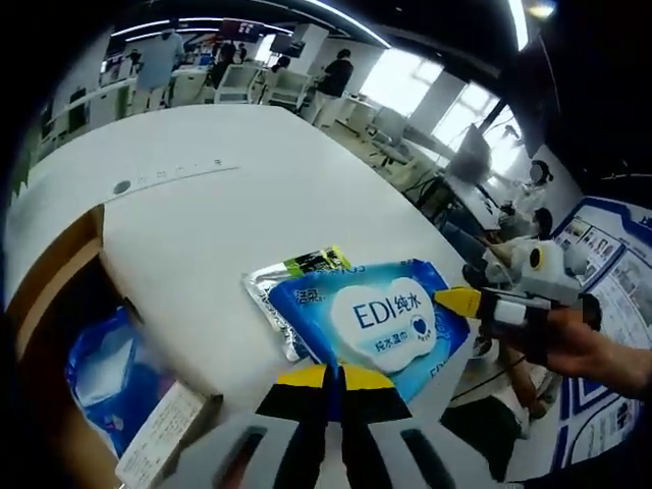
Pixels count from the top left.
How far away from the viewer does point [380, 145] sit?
2.28 m

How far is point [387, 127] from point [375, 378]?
3.06 m

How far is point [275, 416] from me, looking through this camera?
0.06 m

